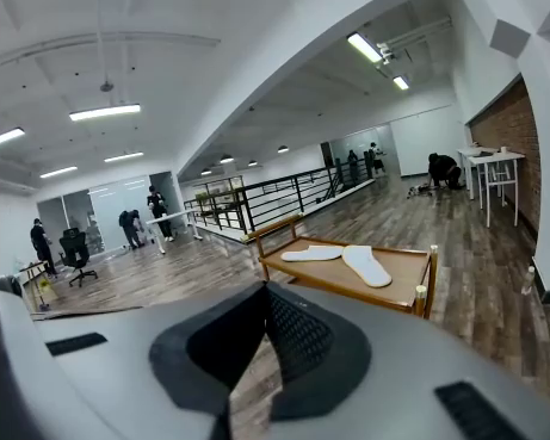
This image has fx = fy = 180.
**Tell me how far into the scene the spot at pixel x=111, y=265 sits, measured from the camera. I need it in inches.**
around 132.2 in

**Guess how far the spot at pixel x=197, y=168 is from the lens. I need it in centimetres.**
around 516.9 cm

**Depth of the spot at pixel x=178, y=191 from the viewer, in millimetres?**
around 5486 mm

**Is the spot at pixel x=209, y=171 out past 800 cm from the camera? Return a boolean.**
false

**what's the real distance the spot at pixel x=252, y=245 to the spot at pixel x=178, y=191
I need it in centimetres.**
around 393.8 cm

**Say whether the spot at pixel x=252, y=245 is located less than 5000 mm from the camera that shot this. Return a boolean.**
true

